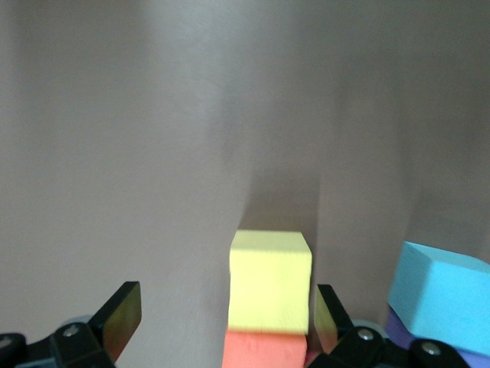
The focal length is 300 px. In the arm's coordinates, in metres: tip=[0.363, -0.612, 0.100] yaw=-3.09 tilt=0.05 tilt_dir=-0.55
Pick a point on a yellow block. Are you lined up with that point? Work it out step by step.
Yellow block: pixel (269, 261)
Spot straight below the gripper: (235, 271)
Gap right in the image: about 0.023 m
Gap up in the image: about 0.008 m
Image right, in the arm's axes = (cos(yaw), sin(yaw)) = (cos(-3.09), sin(-3.09)) = (-0.999, -0.052)
Image up, in the arm's axes = (-sin(yaw), cos(yaw)) = (0.052, -0.999)
Move = gap right * image right + gap up * image up = 0.023 * (-0.999, -0.052) + 0.008 * (0.052, -0.999) = (-0.023, -0.009) m
Target = tip + move = (0.363, -0.612) + (-0.023, -0.009) = (0.340, -0.621) m
Length of the move = sqrt((-0.023)^2 + (-0.009)^2) = 0.025 m
Lined up (within 0.02 m)? 0.025 >= 0.02, so no
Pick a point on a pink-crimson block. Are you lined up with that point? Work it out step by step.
Pink-crimson block: pixel (247, 349)
Spot straight below the gripper: (235, 271)
Gap right in the image: about 0.007 m
Gap up in the image: about -0.056 m
Image right, in the arm's axes = (cos(yaw), sin(yaw)) = (cos(-3.09), sin(-3.09)) = (-0.999, -0.052)
Image up, in the arm's axes = (-sin(yaw), cos(yaw)) = (0.052, -0.999)
Move = gap right * image right + gap up * image up = 0.007 * (-0.999, -0.052) + (-0.056) * (0.052, -0.999) = (-0.010, 0.056) m
Target = tip + move = (0.363, -0.612) + (-0.010, 0.056) = (0.353, -0.556) m
Length of the move = sqrt((-0.010)^2 + 0.056^2) = 0.057 m
Lined up (within 0.02 m)? 0.057 >= 0.02, so no
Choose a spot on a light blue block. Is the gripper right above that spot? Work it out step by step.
Light blue block: pixel (439, 294)
Spot straight below the gripper: (235, 271)
Gap right in the image: about 0.145 m
Gap up in the image: about -0.020 m
Image right, in the arm's axes = (cos(yaw), sin(yaw)) = (cos(-3.09), sin(-3.09)) = (-0.999, -0.052)
Image up, in the arm's axes = (-sin(yaw), cos(yaw)) = (0.052, -0.999)
Move = gap right * image right + gap up * image up = 0.145 * (-0.999, -0.052) + (-0.020) * (0.052, -0.999) = (-0.146, 0.012) m
Target = tip + move = (0.363, -0.612) + (-0.146, 0.012) = (0.217, -0.600) m
Length of the move = sqrt((-0.146)^2 + 0.012^2) = 0.146 m
Lined up (within 0.02 m)? 0.146 >= 0.02, so no
